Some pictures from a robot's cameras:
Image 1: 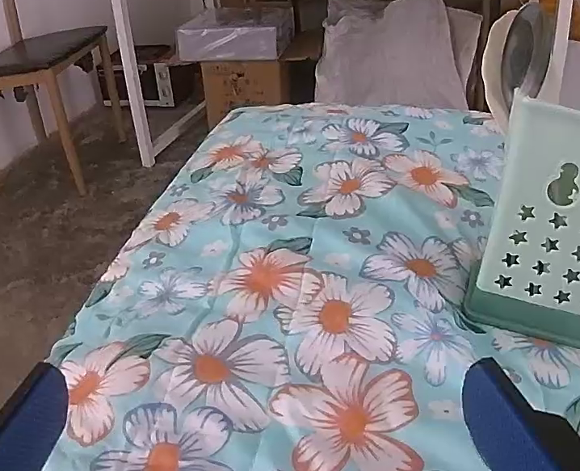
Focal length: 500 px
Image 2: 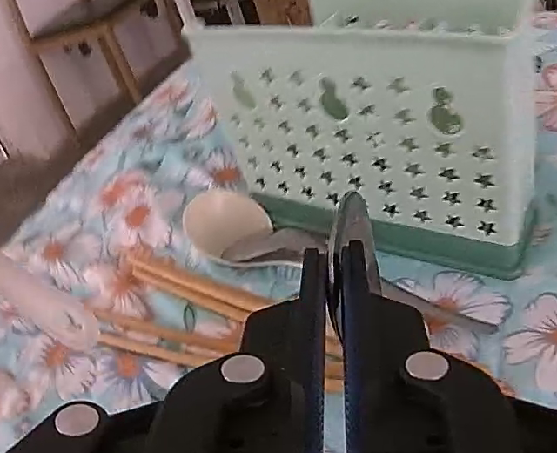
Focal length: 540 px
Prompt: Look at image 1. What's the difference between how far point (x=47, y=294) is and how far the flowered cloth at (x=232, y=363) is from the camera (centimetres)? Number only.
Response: 77.5

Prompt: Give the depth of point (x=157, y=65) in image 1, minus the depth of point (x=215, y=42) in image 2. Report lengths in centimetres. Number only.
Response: 145.3

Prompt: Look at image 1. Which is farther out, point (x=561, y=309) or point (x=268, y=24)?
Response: point (x=268, y=24)

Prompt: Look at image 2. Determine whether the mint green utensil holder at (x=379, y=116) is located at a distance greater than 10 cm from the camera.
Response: Yes.

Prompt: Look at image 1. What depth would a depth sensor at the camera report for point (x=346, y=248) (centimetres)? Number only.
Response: 30.9

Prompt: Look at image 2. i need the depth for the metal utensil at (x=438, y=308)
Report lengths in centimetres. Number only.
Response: 26.5

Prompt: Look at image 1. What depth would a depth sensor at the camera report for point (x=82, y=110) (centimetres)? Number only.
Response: 185.6

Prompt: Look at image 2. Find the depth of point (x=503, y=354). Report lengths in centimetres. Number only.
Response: 23.6

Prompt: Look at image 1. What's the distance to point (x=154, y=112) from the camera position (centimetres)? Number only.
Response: 178.7

